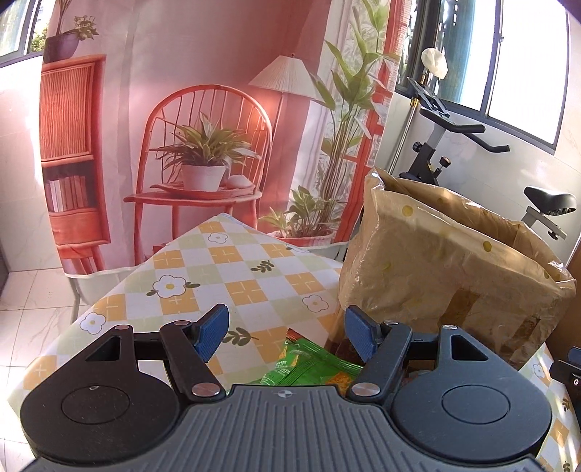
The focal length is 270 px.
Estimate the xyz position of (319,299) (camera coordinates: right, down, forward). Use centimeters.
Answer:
(5.5, 8.9, 44.5)

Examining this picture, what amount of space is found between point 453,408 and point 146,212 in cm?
88.4

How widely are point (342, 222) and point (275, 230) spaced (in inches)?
12.91

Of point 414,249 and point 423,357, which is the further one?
point 414,249

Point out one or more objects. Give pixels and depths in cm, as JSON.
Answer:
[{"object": "glossy green foil packet", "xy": [309, 363], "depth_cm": 24.7}, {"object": "desk", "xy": [217, 275], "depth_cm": 45.1}]

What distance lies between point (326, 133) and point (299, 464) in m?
0.990

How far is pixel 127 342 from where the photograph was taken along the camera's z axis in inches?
3.06

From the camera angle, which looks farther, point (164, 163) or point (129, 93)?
point (164, 163)

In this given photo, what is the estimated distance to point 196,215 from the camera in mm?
859

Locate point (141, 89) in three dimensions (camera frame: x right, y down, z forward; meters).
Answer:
(-0.385, -0.419, 0.564)

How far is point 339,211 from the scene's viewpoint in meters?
1.145

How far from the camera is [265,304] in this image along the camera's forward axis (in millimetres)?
416

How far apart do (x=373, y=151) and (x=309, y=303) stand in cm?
85.9

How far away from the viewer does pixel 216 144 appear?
0.758 m

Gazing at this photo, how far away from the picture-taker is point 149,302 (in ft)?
1.196

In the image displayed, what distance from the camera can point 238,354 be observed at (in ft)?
1.071

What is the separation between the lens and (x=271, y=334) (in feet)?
1.196

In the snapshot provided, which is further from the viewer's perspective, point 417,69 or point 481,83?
point 417,69
